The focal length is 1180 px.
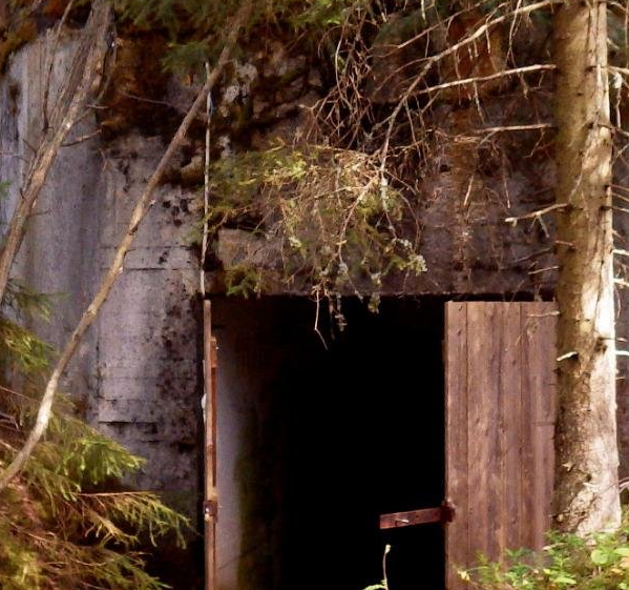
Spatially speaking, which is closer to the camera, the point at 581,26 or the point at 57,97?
the point at 581,26

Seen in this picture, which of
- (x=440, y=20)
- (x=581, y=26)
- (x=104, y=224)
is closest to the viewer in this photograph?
(x=581, y=26)

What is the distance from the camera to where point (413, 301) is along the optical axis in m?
8.44

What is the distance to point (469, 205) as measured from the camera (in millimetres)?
7309

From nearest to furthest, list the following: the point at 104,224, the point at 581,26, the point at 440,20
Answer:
the point at 581,26 < the point at 440,20 < the point at 104,224

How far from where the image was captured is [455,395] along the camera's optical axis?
6.62 m

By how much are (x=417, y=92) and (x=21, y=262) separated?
3.93 metres

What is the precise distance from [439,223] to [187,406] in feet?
7.05

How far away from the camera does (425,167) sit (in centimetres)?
721

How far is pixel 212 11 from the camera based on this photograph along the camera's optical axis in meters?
7.38

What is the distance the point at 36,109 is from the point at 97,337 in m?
1.79

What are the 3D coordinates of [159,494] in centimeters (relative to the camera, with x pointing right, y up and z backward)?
(-106, -135, -807)

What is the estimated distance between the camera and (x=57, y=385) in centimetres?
765

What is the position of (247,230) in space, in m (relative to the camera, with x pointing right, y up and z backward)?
(-0.44, 0.42, -7.77)

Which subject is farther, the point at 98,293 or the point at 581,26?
the point at 98,293

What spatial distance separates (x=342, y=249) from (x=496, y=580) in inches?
97.2

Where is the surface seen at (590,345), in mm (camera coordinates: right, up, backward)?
(1220, -218, -5344)

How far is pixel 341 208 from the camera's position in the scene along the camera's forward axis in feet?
18.4

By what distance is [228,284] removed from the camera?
7.72m

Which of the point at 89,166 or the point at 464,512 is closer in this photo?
the point at 464,512

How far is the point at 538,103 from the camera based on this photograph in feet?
23.6

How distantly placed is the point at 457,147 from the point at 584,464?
8.68 feet

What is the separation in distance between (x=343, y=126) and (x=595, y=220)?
2.47 meters
